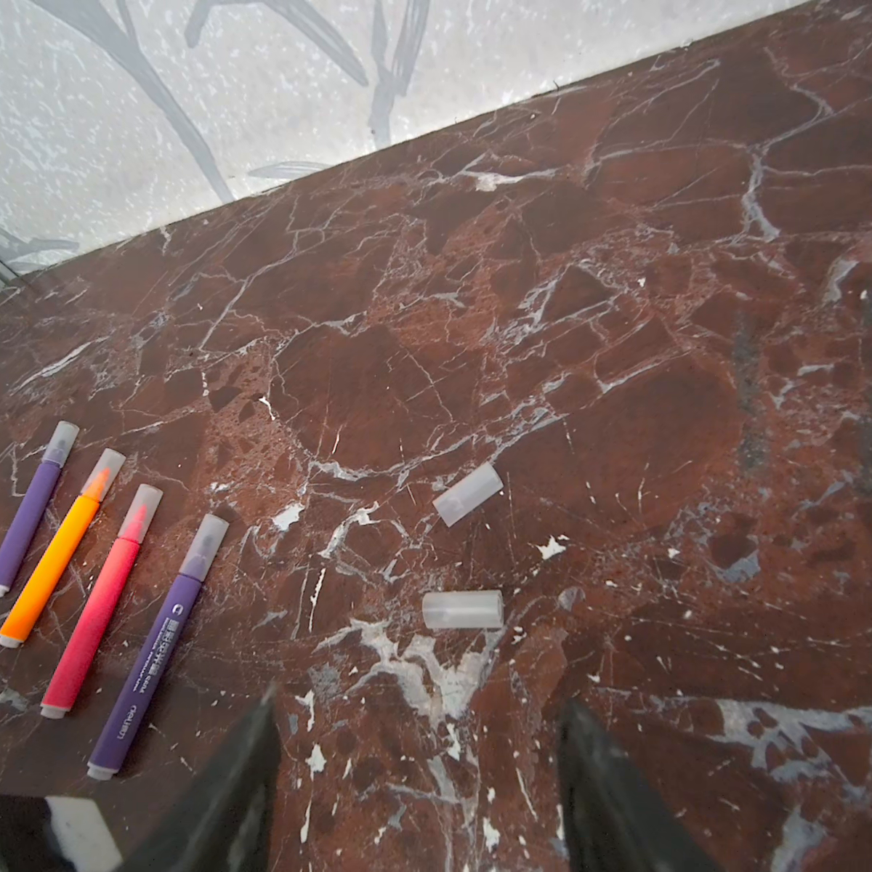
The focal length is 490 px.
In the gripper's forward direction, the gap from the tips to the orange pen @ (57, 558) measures 20.7 cm.
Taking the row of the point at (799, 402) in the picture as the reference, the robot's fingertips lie below it.
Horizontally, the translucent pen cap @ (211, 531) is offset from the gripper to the left.
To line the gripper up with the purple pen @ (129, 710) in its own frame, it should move 15.1 cm to the left and 14.8 cm down.
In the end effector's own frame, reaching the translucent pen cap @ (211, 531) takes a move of 12.6 cm to the left, 9.5 cm down and 18.4 cm forward.
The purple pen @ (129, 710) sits 26.0 cm from the camera.
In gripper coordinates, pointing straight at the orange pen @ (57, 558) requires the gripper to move down.
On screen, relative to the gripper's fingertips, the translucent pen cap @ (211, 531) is higher.
